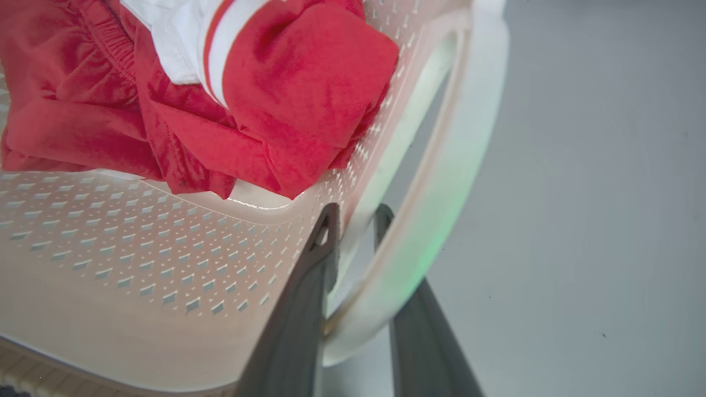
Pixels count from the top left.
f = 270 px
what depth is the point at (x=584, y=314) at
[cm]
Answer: 32.7 centimeters.
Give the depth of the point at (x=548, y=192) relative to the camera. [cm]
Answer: 30.5 centimeters.
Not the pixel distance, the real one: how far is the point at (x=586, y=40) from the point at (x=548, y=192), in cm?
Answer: 16.4 centimeters.
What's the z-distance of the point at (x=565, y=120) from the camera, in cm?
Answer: 29.1 centimeters.
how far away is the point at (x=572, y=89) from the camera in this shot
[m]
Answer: 0.285 meters.
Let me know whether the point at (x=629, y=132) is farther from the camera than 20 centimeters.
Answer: Yep.
